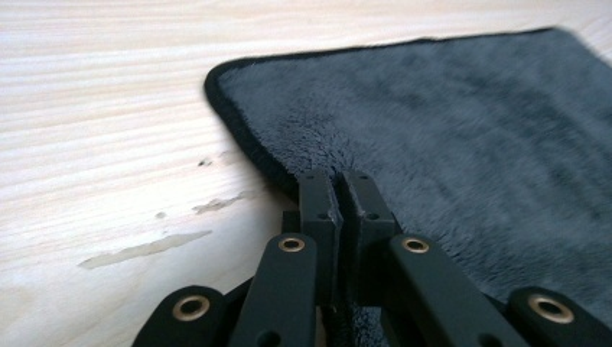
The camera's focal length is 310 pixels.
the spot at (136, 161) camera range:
15.0 cm
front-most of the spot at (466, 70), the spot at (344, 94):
the spot at (344, 94)
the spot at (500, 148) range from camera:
20.8 cm
